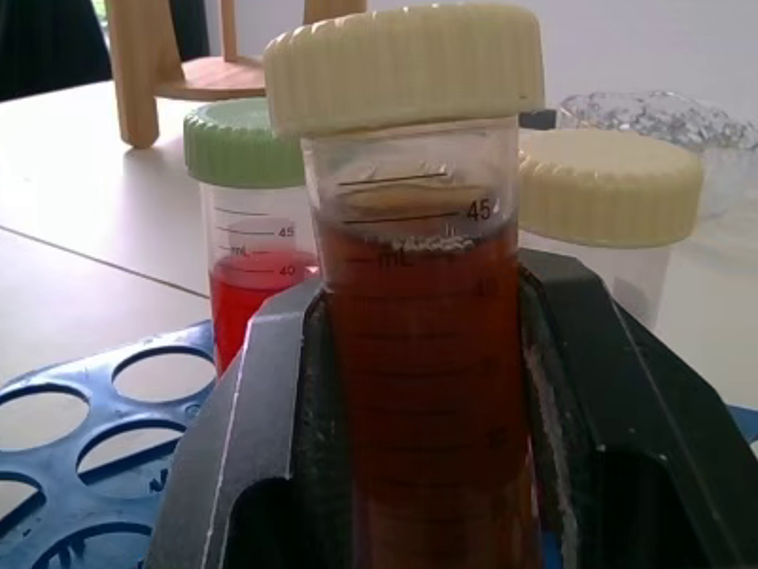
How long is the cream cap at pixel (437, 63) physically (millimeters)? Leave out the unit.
31
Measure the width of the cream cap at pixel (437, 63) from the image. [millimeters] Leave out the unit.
11
